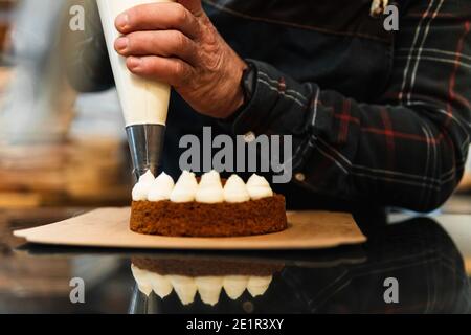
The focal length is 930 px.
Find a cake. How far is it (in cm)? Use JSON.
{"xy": [205, 206], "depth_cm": 88.5}
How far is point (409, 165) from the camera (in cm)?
112.5
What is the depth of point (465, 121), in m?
1.186
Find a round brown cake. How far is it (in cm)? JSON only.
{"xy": [208, 217], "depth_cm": 87.9}
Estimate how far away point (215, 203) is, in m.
0.889
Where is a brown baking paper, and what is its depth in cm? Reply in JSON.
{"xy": [127, 239], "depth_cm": 84.6}
